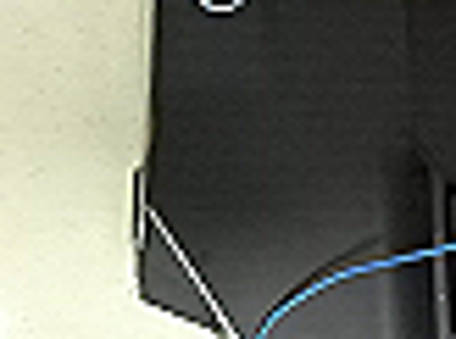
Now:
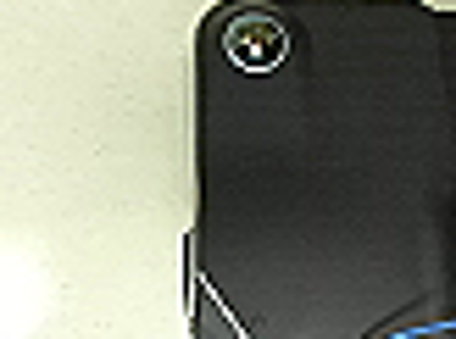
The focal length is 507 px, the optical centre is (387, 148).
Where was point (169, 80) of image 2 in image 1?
[128, 31]
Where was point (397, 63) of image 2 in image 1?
[360, 15]
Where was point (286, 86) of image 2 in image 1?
[247, 26]
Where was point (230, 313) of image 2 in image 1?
[180, 251]
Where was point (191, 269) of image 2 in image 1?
[141, 205]
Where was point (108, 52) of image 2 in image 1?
out of view
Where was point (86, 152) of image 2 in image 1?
[36, 98]
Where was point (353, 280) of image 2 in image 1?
[305, 220]
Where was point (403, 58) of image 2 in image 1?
[366, 10]
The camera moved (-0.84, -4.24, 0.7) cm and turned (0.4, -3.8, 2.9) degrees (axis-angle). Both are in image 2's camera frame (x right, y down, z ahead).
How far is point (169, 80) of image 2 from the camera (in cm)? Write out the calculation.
In image 1: (128, 31)
Lens distortion: small
Without the rotation = (128, 31) rotated by (-0.4, 3.8, -2.9) degrees = (164, 50)
Disparity in y = 50 - 80 = -30 px
Pixels from centre = 50 - 148 = -98 px
Depth = (focal length × move down - pixels from centre × move ahead) / disparity = (507 × (-4.24) - (-98) × 0.7) / (-30) = (-2149.68 - (-68.6)) / (-30) = -2081.08 / (-30) = 69.4 cm
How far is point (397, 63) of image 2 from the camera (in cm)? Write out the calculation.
In image 1: (360, 15)
Lens distortion: small
Without the rotation = (360, 15) rotated by (-0.4, 3.8, -2.9) degrees = (387, 20)
Disparity in y = 20 - 63 = -43 px
Pixels from centre = 20 - 148 = -128 px
Depth = (focal length × move down - pixels from centre × move ahead) / disparity = (507 × (-4.24) - (-128) × 0.7) / (-43) = (-2149.68 - (-89.6)) / (-43) = -2060.08 / (-43) = 47.9 cm
